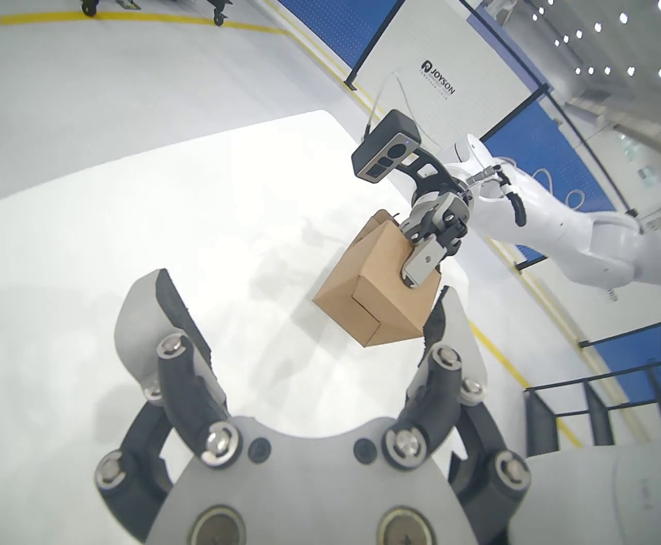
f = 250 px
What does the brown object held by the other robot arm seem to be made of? Cardboard
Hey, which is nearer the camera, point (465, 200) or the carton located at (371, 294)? carton located at (371, 294)
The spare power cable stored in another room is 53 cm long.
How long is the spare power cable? The spare power cable is 53 cm long.
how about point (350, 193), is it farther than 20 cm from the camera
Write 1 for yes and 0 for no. 1
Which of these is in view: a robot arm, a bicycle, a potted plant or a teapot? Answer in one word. Arm
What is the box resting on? A white table
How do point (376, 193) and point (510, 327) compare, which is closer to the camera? point (376, 193)
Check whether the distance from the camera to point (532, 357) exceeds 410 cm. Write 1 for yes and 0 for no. 0
